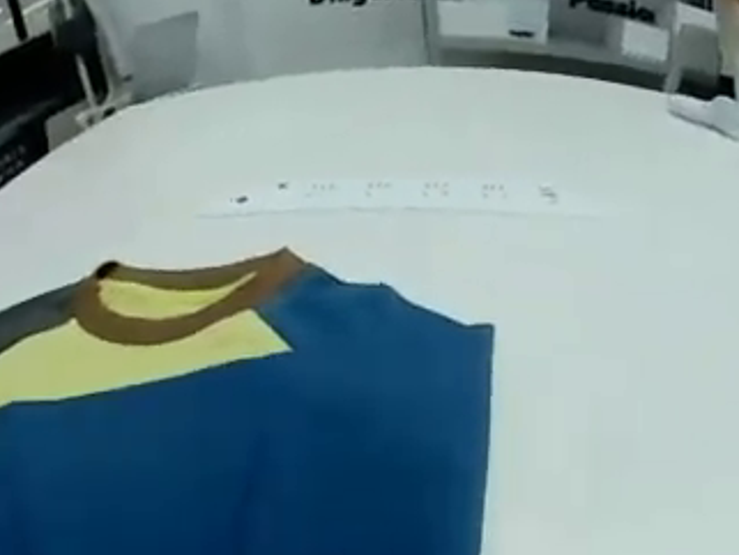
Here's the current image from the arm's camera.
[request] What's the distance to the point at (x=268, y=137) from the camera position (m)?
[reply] Roughly 0.513 metres
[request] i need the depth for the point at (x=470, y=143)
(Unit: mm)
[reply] Roughly 448 millimetres
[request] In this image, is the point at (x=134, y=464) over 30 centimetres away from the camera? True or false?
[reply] False
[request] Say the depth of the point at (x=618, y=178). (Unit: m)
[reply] Roughly 0.380 metres
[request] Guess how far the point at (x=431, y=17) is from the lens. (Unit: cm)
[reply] Roughly 166.1 centimetres
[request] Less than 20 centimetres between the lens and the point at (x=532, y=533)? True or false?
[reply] True
